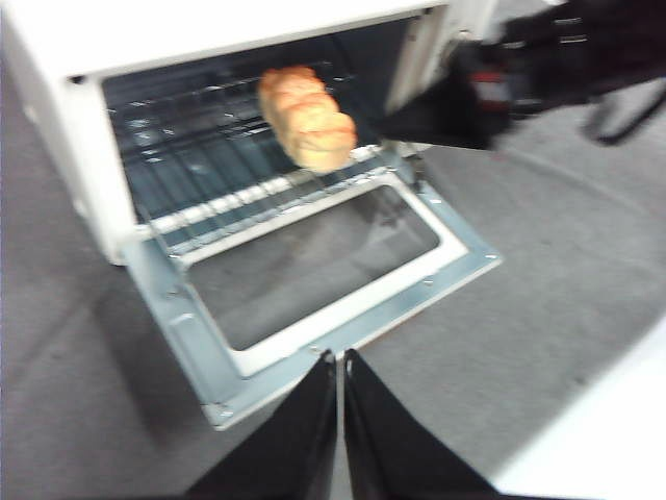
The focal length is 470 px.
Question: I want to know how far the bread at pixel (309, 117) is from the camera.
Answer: It's about 40.0 cm away.

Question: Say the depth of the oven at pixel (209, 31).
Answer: I'd estimate 27.6 cm.

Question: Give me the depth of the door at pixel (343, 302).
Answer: Depth: 38.2 cm.

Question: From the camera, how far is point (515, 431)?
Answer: Maybe 38.7 cm.

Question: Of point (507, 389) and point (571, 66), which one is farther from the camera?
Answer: I think point (507, 389).

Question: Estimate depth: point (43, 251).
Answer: About 39.9 cm.

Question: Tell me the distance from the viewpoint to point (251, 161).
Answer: It's 46.8 cm away.

